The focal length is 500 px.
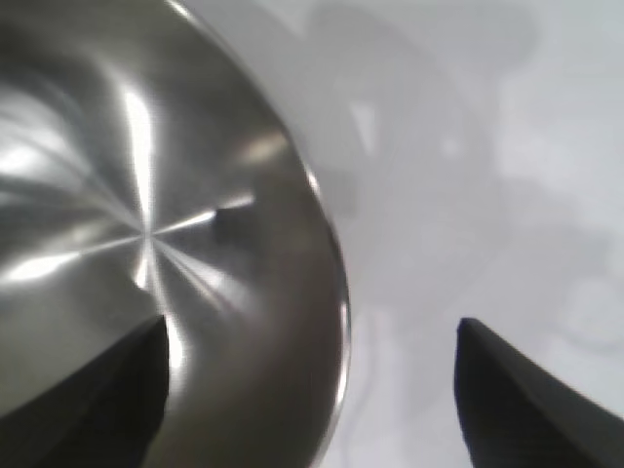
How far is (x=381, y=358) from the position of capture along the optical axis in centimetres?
26.4

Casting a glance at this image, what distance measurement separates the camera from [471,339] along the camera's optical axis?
110mm

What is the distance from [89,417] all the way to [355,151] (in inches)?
7.35

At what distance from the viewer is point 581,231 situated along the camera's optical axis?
0.231 m

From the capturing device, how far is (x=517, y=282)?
0.241m

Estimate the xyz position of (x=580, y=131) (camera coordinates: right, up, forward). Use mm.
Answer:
(117, 41, 222)

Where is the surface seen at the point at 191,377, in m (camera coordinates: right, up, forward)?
(-0.062, -0.077, 0.251)

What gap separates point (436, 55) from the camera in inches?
8.99

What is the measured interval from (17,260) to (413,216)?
0.200 meters

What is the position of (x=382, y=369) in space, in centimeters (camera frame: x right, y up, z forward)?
(3.6, -7.7, 26.5)

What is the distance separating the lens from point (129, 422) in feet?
0.304

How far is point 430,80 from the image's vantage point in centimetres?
23.1

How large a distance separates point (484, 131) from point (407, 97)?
3.9 centimetres

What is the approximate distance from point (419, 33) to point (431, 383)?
17.3 centimetres

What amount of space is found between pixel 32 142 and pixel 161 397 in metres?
0.191

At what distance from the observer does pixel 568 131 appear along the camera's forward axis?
0.732 feet

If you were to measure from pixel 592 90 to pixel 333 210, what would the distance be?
126 mm

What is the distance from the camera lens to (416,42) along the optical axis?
0.229 metres
